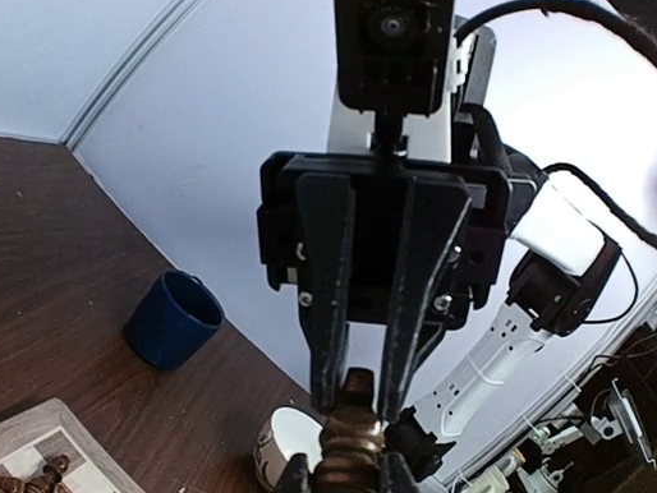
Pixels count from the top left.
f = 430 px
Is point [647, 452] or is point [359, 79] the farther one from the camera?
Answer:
Given point [647, 452] and point [359, 79], the farther one from the lens is point [647, 452].
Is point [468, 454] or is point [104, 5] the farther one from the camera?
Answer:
Given point [468, 454] and point [104, 5], the farther one from the lens is point [468, 454].
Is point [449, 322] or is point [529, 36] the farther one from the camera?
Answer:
Given point [449, 322] and point [529, 36], the farther one from the lens is point [529, 36].
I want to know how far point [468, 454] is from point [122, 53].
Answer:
The distance of point [468, 454] from point [122, 53] is about 100.6 centimetres.
